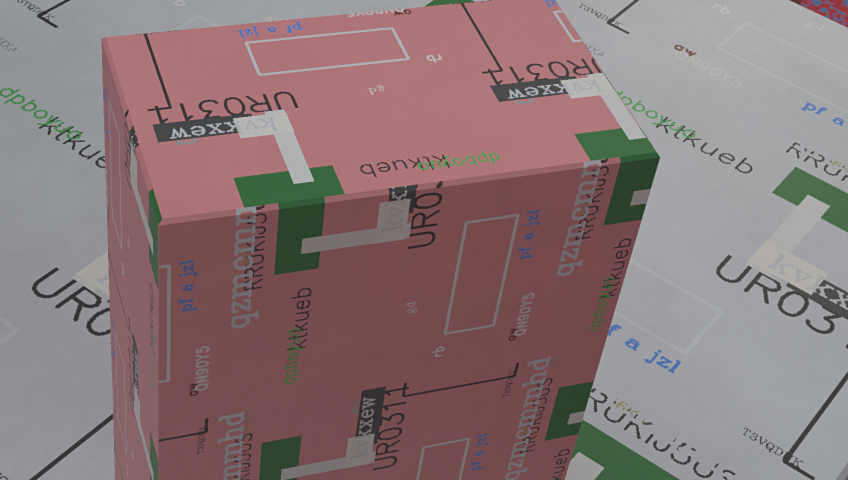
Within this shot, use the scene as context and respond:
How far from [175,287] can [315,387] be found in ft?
0.152

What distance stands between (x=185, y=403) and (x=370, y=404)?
42 millimetres

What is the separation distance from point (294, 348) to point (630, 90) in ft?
1.084

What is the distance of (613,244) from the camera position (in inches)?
12.29

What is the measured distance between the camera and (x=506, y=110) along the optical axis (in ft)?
0.991

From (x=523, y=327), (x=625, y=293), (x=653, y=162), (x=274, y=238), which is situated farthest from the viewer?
(x=625, y=293)

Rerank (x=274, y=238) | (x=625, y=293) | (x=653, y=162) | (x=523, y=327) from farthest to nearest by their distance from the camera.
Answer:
1. (x=625, y=293)
2. (x=523, y=327)
3. (x=653, y=162)
4. (x=274, y=238)

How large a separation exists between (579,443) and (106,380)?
0.147m

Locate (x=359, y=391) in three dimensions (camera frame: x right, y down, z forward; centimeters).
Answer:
(-1.4, 3.2, 31.8)

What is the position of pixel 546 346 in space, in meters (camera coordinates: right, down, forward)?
(0.027, 0.023, 0.329)

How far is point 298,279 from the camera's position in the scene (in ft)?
0.946

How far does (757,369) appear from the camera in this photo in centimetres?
49.8

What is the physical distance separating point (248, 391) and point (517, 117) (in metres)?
0.078

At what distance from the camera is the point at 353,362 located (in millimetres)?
311

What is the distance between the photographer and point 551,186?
29.4 centimetres

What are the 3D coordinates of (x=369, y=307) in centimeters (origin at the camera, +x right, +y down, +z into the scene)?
(-1.1, 1.3, 30.1)

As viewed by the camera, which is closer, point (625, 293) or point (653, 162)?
point (653, 162)

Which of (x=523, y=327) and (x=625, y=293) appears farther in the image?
(x=625, y=293)

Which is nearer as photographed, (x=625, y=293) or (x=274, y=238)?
(x=274, y=238)

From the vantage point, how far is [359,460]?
33.5 cm

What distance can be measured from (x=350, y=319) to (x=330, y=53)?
55 mm

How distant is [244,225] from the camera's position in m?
0.274

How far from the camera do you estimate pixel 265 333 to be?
29.6 cm
